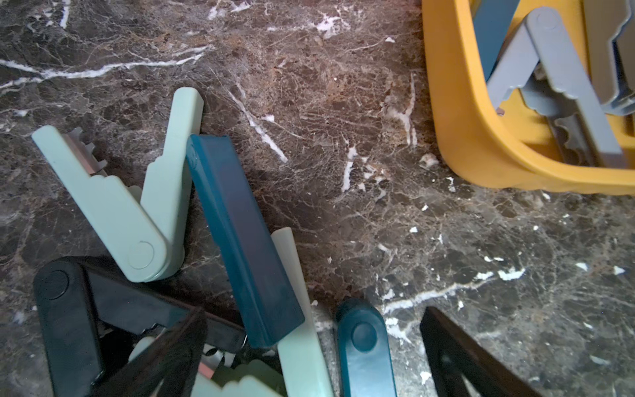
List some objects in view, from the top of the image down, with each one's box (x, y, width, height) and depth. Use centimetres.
- yellow plastic bin: [422, 0, 213, 195]; 11.6 cm
- dark teal plastic clip: [473, 0, 47, 81]; 19.2 cm
- gray plastic clip: [487, 7, 141, 161]; 18.6 cm
- light green plastic clip: [32, 87, 171, 195]; 14.8 cm
- dark teal plastic clip: [187, 135, 118, 213]; 12.3 cm
- light green plastic clip: [272, 227, 62, 170]; 13.7 cm
- dark teal plastic clip: [335, 299, 62, 98]; 13.4 cm

